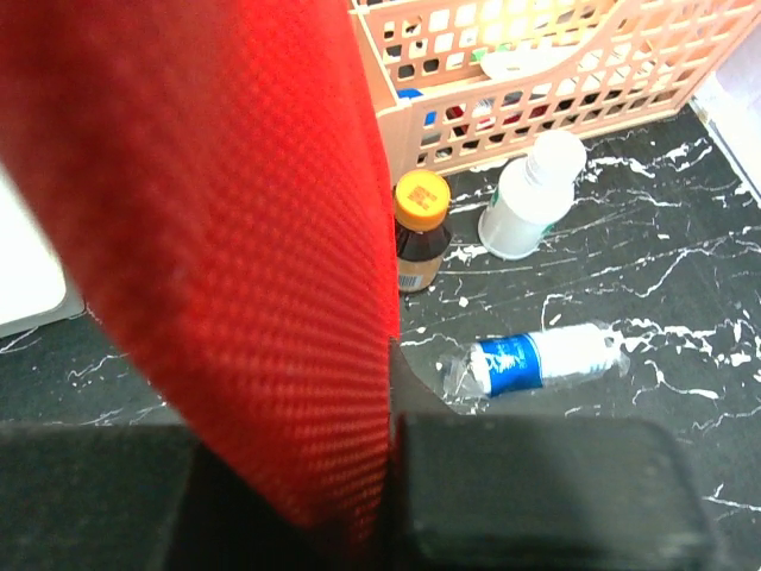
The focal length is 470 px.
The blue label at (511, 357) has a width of 3 cm.
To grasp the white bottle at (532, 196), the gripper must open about 4 cm.
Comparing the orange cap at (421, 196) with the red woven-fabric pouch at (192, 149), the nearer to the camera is the red woven-fabric pouch.
